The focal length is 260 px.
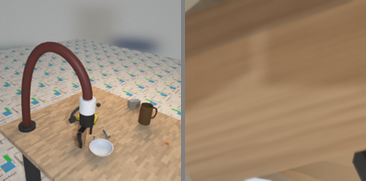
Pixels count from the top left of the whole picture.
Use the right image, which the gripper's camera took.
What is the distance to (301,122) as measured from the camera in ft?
0.22

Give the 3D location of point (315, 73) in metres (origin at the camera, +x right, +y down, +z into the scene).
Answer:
(0.009, -0.004, 0.060)

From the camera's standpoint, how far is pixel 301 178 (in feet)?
0.53

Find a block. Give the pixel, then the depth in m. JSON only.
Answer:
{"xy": [279, 83], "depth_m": 0.060}

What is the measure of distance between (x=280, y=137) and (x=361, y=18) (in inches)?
1.36

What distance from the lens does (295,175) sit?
15.9cm

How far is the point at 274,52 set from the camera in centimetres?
5.6

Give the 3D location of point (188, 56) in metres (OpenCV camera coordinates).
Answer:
(-0.019, -0.007, 0.055)

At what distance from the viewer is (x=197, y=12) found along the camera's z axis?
10.1cm

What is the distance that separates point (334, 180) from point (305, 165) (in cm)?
2.3

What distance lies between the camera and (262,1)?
3.03 inches

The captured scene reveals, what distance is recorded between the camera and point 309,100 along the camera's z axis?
2.50 inches

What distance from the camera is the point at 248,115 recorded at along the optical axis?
64 millimetres
